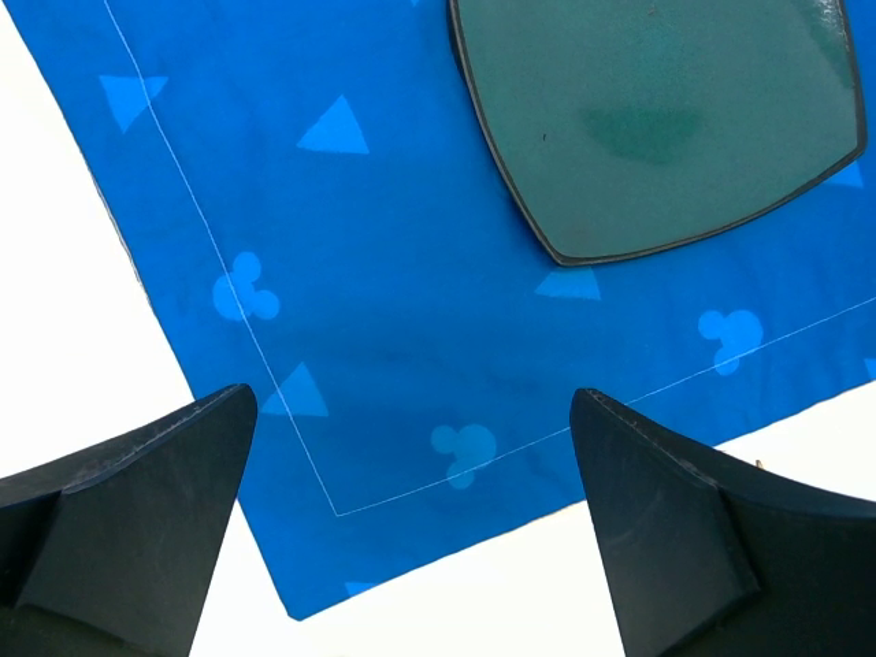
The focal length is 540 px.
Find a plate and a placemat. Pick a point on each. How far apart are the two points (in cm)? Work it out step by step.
Plate: pixel (657, 123), depth ≈ 26.3 cm
Placemat: pixel (383, 274), depth ≈ 27.3 cm
Gap across the image ≈ 15.5 cm
Depth gap = 27.3 - 26.3 = 1.0 cm
Total distance = sqrt(gap across the image^2 + depth gap^2) = sqrt(15.5^2 + 1.0^2) = 15.5 cm
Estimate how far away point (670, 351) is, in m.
0.284
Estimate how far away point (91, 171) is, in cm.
26.5
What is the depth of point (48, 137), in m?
0.263
